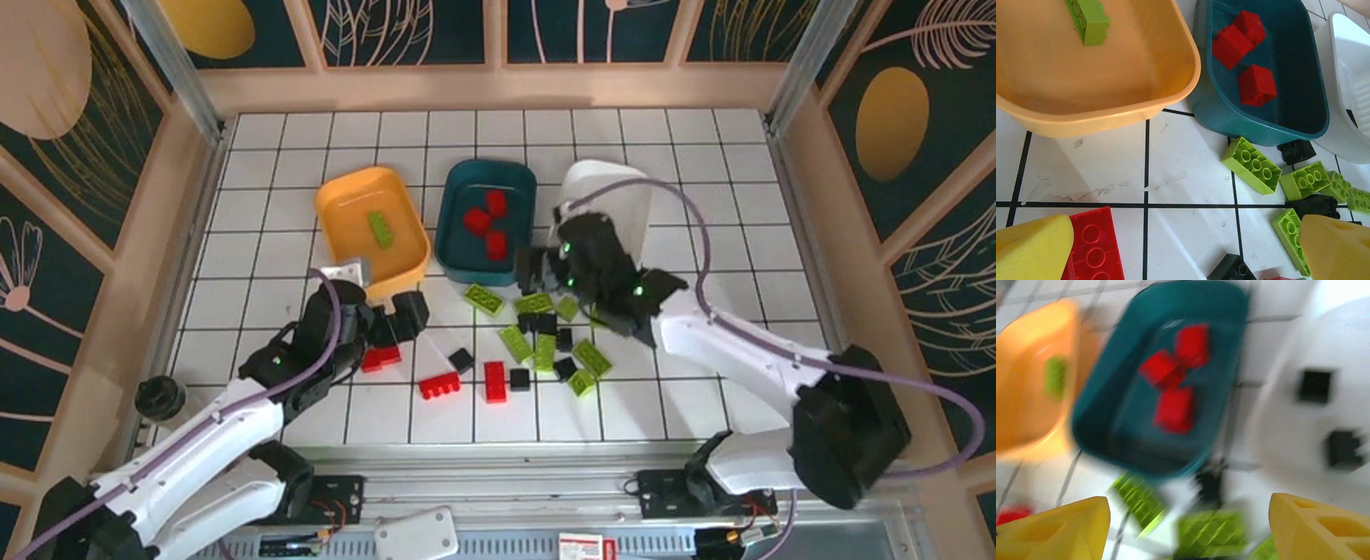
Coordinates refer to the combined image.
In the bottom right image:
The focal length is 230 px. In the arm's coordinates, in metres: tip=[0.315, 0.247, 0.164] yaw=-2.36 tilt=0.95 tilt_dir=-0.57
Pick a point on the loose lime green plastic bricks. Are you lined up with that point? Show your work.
Loose lime green plastic bricks: at (1209, 534)
Going straight down, the gripper lands at: (1232, 521)
Gap right in the picture ~ -0.022 m
Gap up in the picture ~ -0.011 m
Picture right, in the arm's axes = (cos(yaw), sin(yaw)) = (cos(-2.36), sin(-2.36)) = (-0.710, -0.704)
Picture up, in the arm's axes = (-sin(yaw), cos(yaw)) = (0.704, -0.710)
Move = gap right * picture right + gap up * picture up = -0.022 * (-0.710, -0.704) + (-0.011) * (0.704, -0.710) = (0.008, 0.023) m
Target = tip + move = (0.315, 0.247) + (0.008, 0.023) = (0.323, 0.270) m
Distance to move = sqrt(0.008**2 + 0.023**2) = 0.024 m
Lined up (within 0.02 m)? 0.024 >= 0.02, so no
